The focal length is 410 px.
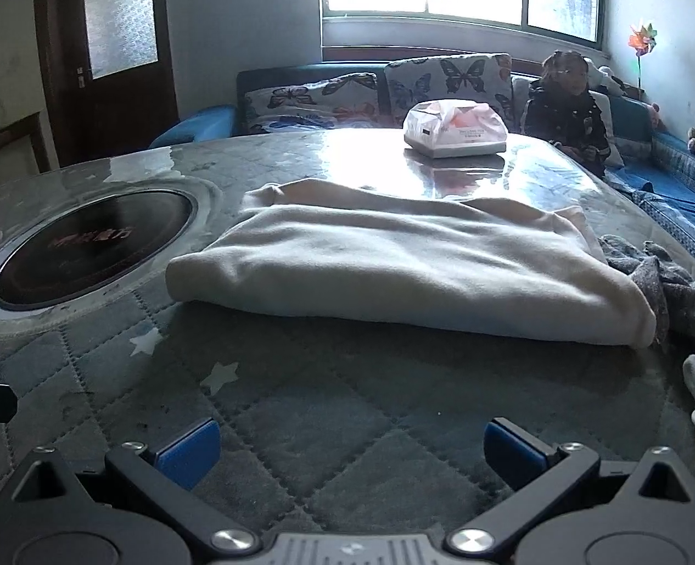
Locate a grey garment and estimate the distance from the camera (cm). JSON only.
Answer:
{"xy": [681, 287], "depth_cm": 18.7}

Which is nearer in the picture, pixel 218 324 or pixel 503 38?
pixel 218 324

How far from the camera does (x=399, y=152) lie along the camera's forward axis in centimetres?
50.4

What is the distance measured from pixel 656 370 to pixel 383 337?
16.0cm

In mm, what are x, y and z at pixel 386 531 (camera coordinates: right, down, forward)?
(14, 87, 124)

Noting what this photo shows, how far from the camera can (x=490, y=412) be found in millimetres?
167

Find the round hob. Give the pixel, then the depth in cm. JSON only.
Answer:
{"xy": [94, 250], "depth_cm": 32.6}

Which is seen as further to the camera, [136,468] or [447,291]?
[447,291]

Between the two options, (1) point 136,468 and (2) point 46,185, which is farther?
(2) point 46,185

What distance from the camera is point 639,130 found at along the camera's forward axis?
1.784 m

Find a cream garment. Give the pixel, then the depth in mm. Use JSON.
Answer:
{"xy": [407, 266], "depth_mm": 214}

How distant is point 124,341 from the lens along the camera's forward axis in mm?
214

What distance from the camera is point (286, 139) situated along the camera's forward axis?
58.7 cm

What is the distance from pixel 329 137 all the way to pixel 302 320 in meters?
0.426

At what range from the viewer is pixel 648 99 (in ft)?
6.194

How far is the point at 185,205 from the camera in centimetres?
39.4

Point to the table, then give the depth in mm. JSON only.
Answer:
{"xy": [352, 398], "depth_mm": 177}

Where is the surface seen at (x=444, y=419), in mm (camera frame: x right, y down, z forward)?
(42, 58, 166)

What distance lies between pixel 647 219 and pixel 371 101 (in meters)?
1.594

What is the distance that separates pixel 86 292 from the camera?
0.866 ft

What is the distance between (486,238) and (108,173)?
56.1cm
